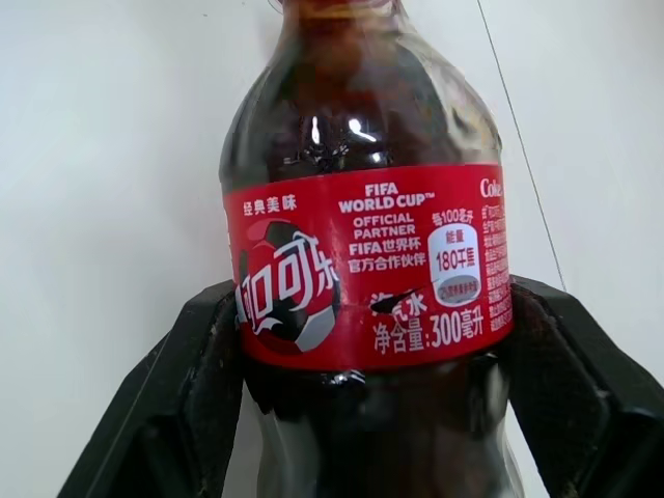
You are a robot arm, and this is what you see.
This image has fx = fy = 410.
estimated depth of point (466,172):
7.2 centimeters
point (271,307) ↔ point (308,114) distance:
3.5 centimeters
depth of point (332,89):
7.3 centimeters
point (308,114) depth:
7.2 centimeters
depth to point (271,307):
7.1 centimeters
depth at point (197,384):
6.2 centimeters
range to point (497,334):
7.5 centimeters
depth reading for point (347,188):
6.7 centimeters
